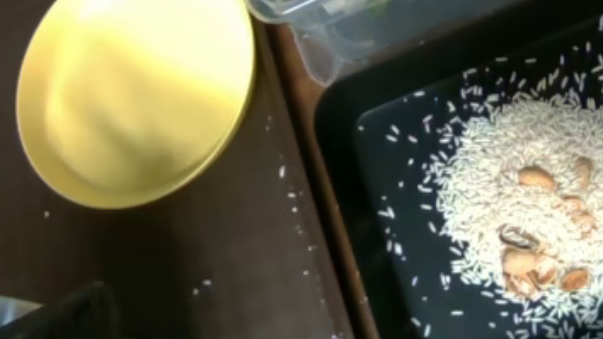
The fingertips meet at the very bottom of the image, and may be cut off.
**Distance between end-effector fingertips and the yellow plate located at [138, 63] (centimeters)?**
approx. 35.3 centimetres

**How far does the TCP still need to travel forward to reach the level of the brown tray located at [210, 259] (centimeters)?**
approx. 21.0 centimetres

**what sideways move puts the gripper in line with the brown tray (centimeters)?**
left by 11.1 centimetres

